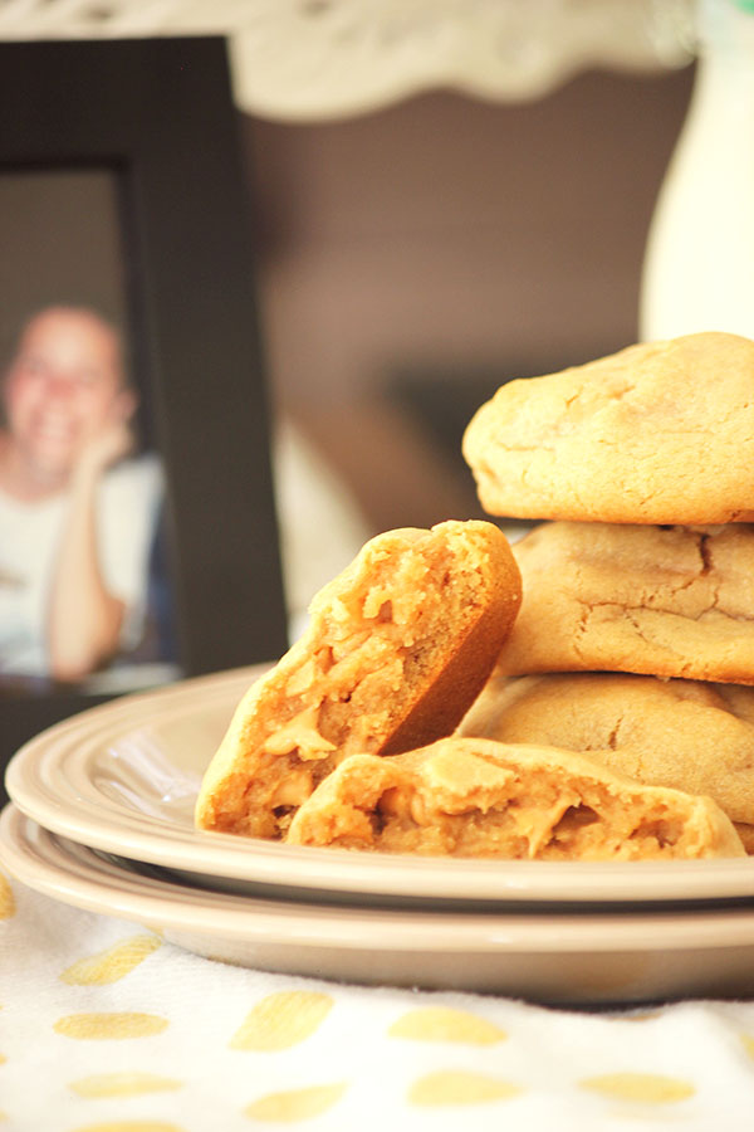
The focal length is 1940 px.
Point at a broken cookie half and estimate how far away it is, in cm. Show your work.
Location: (505, 808)
Opposite edges: (313, 796), (732, 826)
Apparent size = √((732 − 313)² + (826 − 796)²) = 420 px
Real size ≈ 8.0 cm
Depth = focal length × real size ÷ apparent size = 1940 × 8.0 ÷ 420 = 37.0 cm
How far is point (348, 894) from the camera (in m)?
0.35
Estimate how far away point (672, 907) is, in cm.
34.0
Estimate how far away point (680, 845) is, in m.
0.36
